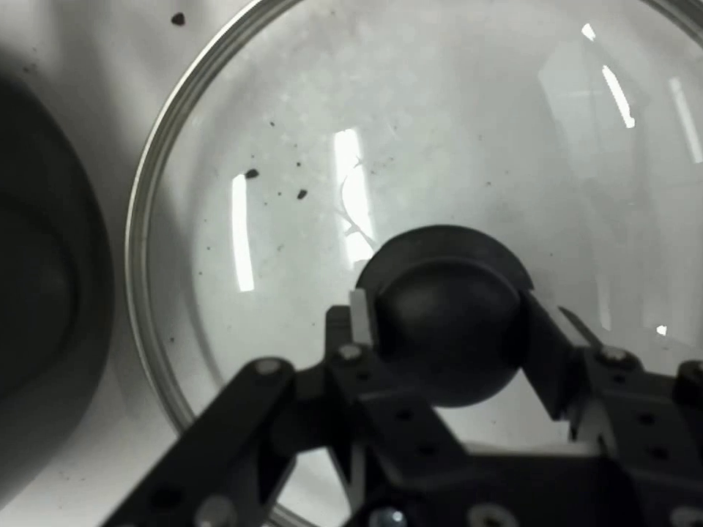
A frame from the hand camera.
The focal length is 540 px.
Is the spot at (x=592, y=439) nearer to the point the photo was taken from than the spot at (x=315, y=119)?
A. No
B. Yes
B
Work out how far the spot at (x=124, y=91) is from the camera's viewpoint.
A. 12.9 centimeters
B. 24.2 centimeters
C. 45.4 centimeters
B
Estimate the distance that separates the spot at (x=535, y=458) and the spot at (x=124, y=91).
A. 70.3 centimeters
B. 13.0 centimeters
C. 40.1 centimeters
D. 22.9 centimeters
D
What's the depth of the spot at (x=535, y=458) in this frame?
A. 9.6 centimeters
B. 5.3 centimeters
A
Guess how far the spot at (x=39, y=499) is from the lens.
A. 58.5 centimeters
B. 29.2 centimeters
B
Camera-to-spot at (x=141, y=211) range?
A. 7.7 centimeters
B. 15.5 centimeters
C. 21.9 centimeters
D. 10.9 centimeters
C
